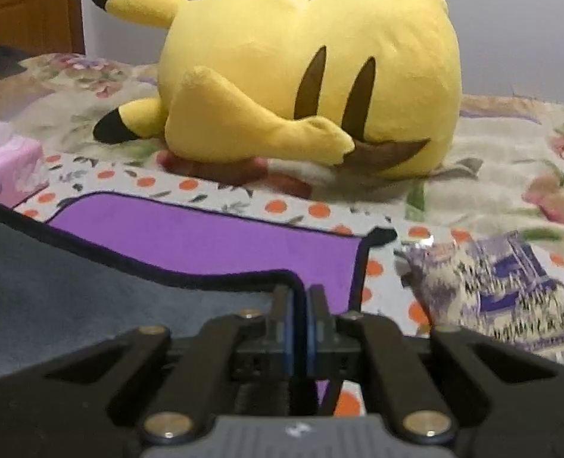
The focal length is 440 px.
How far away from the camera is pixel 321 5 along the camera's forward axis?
0.48 meters

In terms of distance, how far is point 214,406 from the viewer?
0.214 ft

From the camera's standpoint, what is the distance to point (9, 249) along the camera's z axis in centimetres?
17.8

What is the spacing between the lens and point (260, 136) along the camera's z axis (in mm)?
449

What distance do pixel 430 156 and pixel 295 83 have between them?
0.579ft

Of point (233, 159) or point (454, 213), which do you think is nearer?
point (454, 213)

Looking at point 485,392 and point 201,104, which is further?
point 201,104

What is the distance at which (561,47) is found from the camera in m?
1.21

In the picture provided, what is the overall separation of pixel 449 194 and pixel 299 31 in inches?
10.21

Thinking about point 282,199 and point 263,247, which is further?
point 282,199

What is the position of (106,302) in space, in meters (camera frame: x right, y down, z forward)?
(-0.073, 0.032, 0.173)

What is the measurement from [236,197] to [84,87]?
556 millimetres

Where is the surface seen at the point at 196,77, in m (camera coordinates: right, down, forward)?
(-0.085, -0.148, 0.413)

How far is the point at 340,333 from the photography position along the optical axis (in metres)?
0.10

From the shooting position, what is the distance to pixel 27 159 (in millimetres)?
413

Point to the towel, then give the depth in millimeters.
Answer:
(203, 236), 382 millimeters

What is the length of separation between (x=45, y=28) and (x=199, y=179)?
5.114ft

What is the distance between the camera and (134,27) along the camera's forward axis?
1.68 metres
